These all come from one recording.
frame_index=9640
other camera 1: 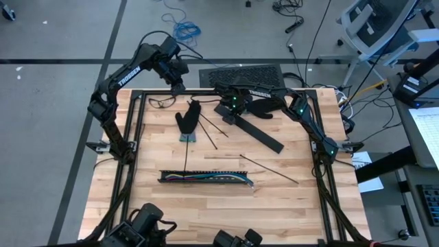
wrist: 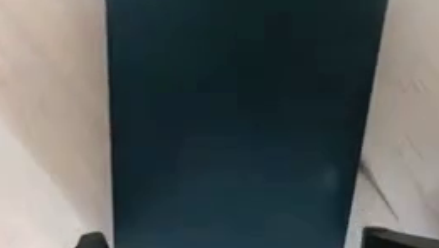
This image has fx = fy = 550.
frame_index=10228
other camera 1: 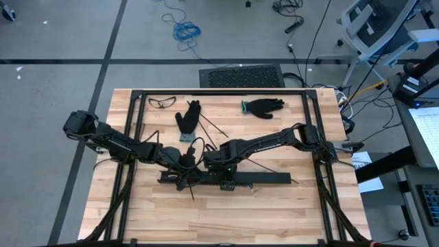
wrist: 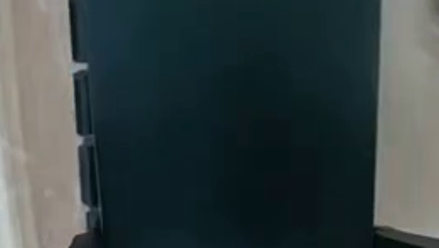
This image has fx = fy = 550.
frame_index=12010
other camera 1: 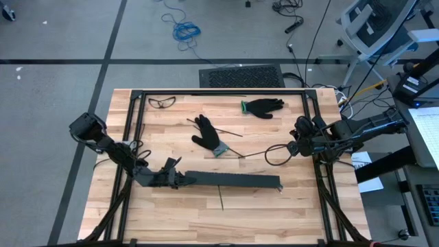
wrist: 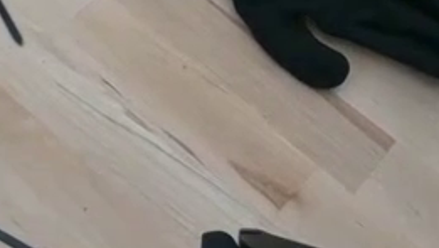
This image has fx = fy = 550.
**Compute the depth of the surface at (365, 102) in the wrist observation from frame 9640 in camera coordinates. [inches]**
I'd estimate 4 in.

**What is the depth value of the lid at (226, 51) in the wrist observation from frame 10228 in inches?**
3 in or so.

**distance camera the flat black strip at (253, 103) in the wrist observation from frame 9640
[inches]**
About 4 in from the camera.

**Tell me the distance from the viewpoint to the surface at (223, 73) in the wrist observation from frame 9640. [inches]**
The depth is 4 in.

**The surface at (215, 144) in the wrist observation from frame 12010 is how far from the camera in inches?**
Roughly 12 in from the viewpoint.

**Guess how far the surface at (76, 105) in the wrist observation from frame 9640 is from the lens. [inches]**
That's 4 in.

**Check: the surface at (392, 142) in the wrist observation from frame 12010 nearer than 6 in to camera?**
no

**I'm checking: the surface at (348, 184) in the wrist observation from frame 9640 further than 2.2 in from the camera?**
yes

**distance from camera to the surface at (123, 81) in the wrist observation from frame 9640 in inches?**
Close to 4 in.

